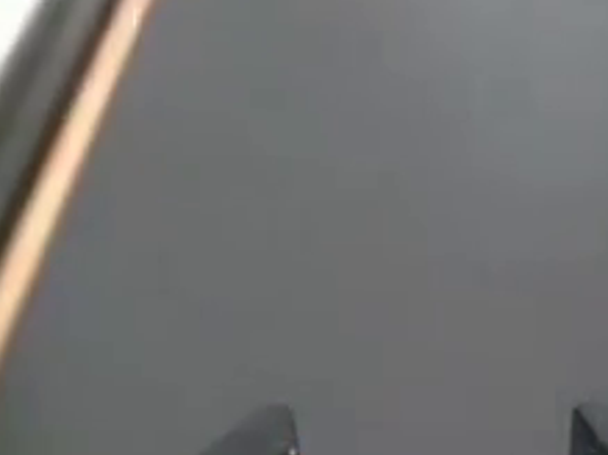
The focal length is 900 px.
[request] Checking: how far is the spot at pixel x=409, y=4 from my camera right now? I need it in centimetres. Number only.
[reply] 31.9
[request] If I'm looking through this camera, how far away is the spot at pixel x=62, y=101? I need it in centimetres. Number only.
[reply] 27.9
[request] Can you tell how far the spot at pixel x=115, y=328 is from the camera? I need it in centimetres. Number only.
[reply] 22.4
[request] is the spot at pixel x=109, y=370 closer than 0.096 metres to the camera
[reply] no
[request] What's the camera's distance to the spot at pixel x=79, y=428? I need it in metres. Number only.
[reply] 0.205
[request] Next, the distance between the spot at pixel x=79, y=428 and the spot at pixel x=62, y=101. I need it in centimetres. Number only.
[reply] 11.3
